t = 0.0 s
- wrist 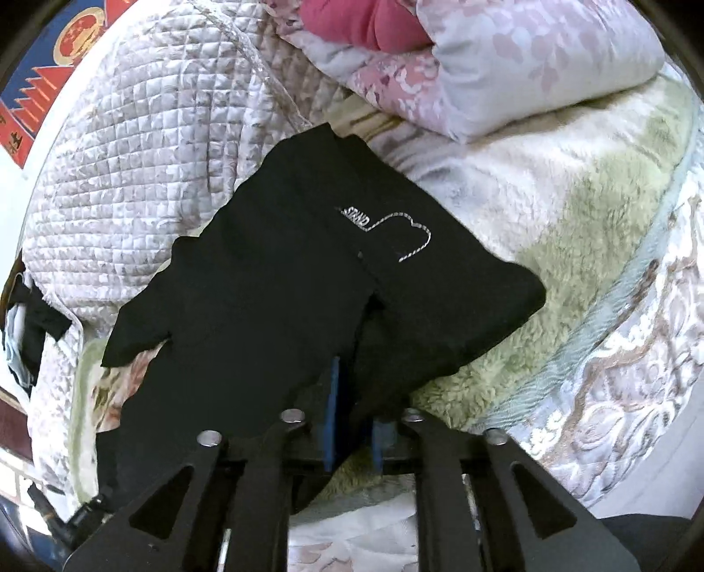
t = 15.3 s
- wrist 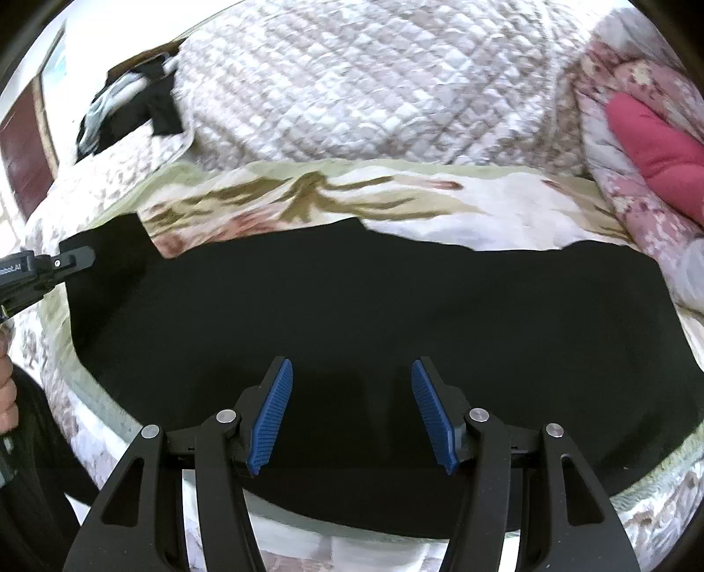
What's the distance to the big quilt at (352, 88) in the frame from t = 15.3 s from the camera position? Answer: 15.6 in
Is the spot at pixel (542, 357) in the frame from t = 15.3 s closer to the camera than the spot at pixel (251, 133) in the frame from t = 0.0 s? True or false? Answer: true
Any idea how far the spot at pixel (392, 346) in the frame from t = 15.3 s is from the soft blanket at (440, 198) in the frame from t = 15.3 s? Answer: 8.0 in
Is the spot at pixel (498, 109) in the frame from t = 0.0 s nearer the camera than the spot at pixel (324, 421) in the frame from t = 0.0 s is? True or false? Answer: false
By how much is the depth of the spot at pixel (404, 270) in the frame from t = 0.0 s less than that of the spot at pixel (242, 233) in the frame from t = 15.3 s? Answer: 6.8 in
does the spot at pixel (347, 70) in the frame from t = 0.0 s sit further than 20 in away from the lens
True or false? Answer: false
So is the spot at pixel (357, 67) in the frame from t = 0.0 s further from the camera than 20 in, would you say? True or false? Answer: false
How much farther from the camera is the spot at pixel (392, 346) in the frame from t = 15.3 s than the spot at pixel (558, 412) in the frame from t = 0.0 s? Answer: 2.6 in
